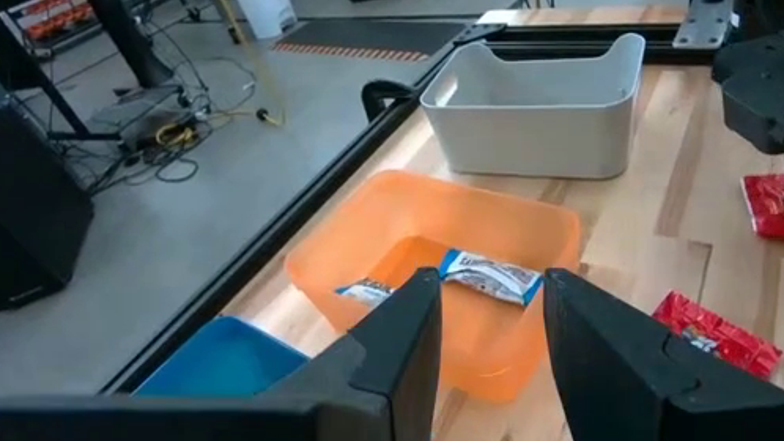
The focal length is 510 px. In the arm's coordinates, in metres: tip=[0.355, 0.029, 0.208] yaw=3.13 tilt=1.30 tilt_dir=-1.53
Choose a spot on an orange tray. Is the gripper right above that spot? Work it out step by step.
Orange tray: at (410, 252)
Spot straight below the gripper: below the image
Offset right in the image ≈ -0.082 m
Offset up in the image ≈ 0.253 m
Image right, in the arm's axes = (cos(yaw), sin(yaw)) = (cos(3.13), sin(3.13)) = (-1.000, 0.012)
Image up, in the arm's axes = (-sin(yaw), cos(yaw)) = (-0.012, -1.000)
Move = offset right × image right + offset up × image up = -0.082 × (-1.000, 0.012) + 0.253 × (-0.012, -1.000) = (0.079, -0.254) m
Target = tip + move = (0.355, 0.029) + (0.079, -0.254) = (0.434, -0.225) m
Distance to move = √(0.079² + (-0.254)²) = 0.266 m
Lined up (within 0.02 m)? 0.266 ≥ 0.02, so no
